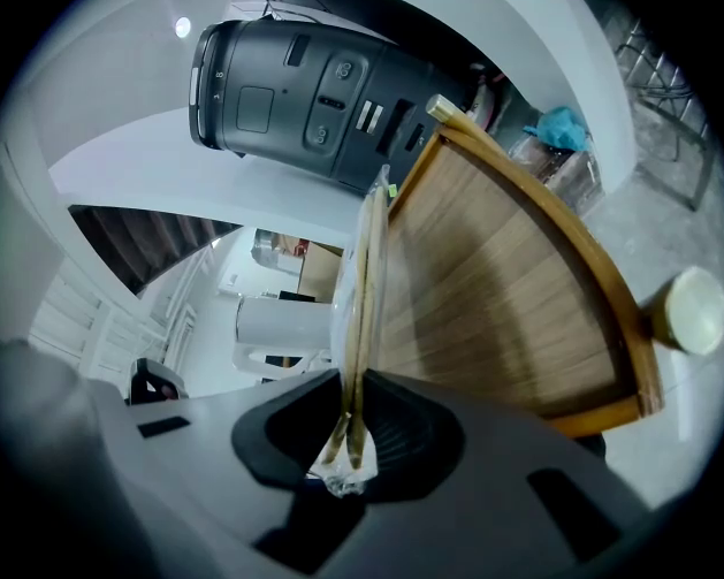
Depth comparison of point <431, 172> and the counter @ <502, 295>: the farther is point <431, 172>.
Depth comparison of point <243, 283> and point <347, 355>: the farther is point <243, 283>.
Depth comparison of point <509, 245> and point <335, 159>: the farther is point <335, 159>.
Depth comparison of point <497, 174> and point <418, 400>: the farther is point <497, 174>.
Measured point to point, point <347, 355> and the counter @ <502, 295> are 11.4 centimeters apart.
